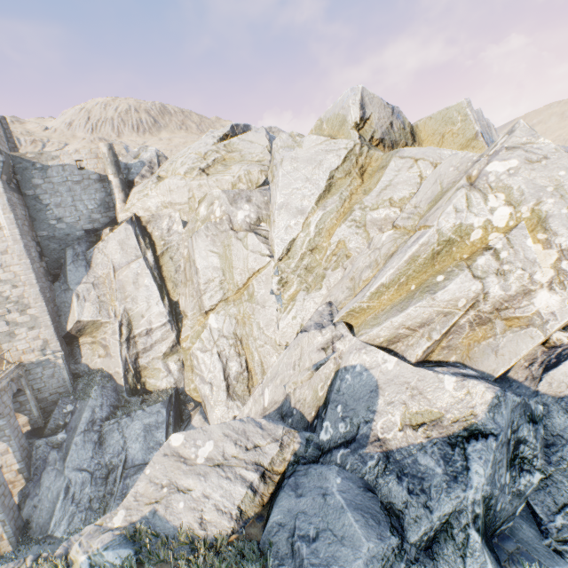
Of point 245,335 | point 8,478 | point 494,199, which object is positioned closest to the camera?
point 494,199

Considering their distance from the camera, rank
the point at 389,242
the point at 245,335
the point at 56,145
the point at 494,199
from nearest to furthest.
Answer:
1. the point at 494,199
2. the point at 389,242
3. the point at 245,335
4. the point at 56,145

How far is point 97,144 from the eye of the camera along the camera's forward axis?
5903cm

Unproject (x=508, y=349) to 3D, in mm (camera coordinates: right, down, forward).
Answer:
(5046, 1469, 6395)

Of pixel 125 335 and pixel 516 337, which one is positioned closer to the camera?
pixel 516 337

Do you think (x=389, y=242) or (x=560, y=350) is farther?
(x=389, y=242)

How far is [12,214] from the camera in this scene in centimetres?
1842

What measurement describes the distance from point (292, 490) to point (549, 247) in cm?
778

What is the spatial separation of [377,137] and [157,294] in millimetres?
17298

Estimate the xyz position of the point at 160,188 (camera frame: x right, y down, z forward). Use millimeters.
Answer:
(-9536, -7349, 21875)

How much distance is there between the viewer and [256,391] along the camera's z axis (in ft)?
38.0

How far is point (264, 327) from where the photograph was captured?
14.6m

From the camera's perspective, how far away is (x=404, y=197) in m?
12.8

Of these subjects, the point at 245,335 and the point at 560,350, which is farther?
the point at 245,335

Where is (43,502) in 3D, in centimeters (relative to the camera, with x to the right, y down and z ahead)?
(-1359, 1239, 1608)

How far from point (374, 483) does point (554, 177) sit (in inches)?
328

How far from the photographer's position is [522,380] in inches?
237

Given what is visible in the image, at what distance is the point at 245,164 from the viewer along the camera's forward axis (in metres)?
20.7

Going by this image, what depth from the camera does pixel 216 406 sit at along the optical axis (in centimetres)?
1550

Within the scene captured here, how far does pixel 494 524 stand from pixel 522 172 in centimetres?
798

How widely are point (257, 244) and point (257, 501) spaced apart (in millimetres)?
11618

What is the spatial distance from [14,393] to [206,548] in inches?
845

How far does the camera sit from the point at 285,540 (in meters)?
5.22
